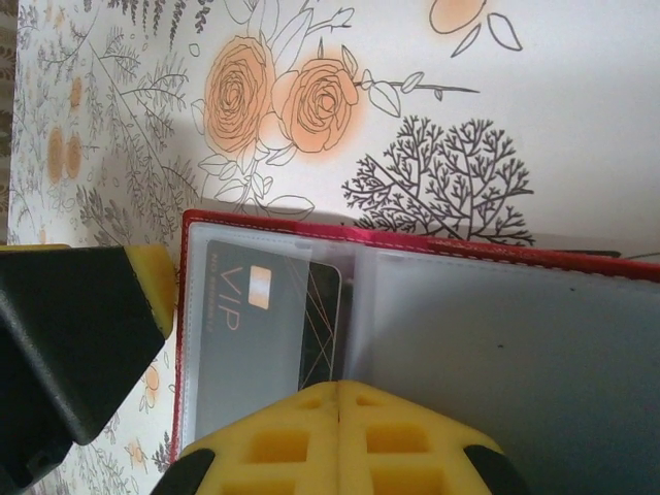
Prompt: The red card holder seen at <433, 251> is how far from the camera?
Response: 8.7 cm

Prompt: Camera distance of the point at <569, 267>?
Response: 7.0 cm

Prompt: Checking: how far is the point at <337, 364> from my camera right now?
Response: 10.5 cm

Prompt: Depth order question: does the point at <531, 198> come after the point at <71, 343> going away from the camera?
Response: no

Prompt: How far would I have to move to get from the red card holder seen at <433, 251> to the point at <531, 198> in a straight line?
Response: 2.2 cm

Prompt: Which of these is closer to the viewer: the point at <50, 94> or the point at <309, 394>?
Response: the point at <309, 394>

